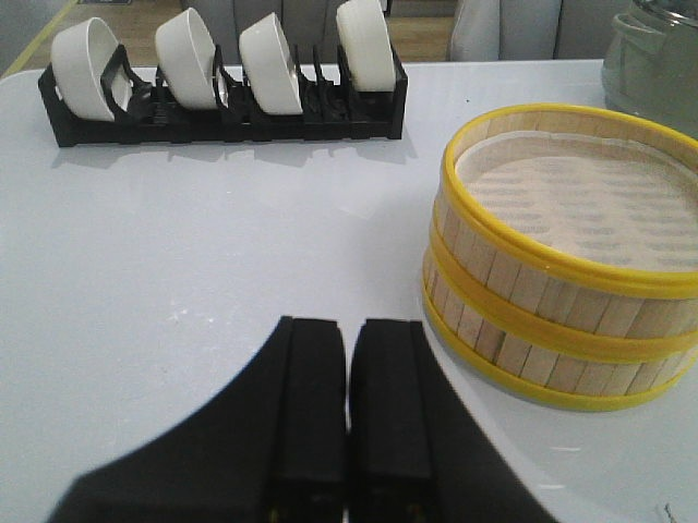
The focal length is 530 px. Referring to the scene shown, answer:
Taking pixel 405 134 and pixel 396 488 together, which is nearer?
pixel 396 488

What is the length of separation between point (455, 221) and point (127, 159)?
40.9cm

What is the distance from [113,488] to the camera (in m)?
0.06

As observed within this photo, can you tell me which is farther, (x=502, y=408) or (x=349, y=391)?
(x=502, y=408)

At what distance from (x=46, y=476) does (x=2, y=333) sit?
13.3 cm

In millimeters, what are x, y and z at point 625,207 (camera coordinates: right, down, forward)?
(210, -23, 410)

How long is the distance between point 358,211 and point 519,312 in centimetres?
23.7

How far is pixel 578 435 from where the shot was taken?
1.200 ft

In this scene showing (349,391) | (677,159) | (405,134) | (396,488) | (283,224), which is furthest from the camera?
(405,134)

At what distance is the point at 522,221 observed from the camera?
1.284 ft

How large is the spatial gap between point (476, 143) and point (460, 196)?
0.329 ft

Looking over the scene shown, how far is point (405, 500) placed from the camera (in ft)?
0.24

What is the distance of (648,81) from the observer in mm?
672

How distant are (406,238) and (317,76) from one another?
0.988ft

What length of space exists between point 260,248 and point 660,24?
1.777 ft

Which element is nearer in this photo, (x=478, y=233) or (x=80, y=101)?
(x=478, y=233)

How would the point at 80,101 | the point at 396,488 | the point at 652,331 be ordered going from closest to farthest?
the point at 396,488 < the point at 652,331 < the point at 80,101

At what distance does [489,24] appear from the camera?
944 mm

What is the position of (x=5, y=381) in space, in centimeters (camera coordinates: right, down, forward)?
(-23.9, 10.1, 37.4)

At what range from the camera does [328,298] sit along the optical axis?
1.477 feet

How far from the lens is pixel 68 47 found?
571 mm

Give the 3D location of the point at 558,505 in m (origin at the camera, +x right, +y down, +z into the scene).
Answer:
(0.128, 0.164, 0.329)

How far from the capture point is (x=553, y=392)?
37.1cm
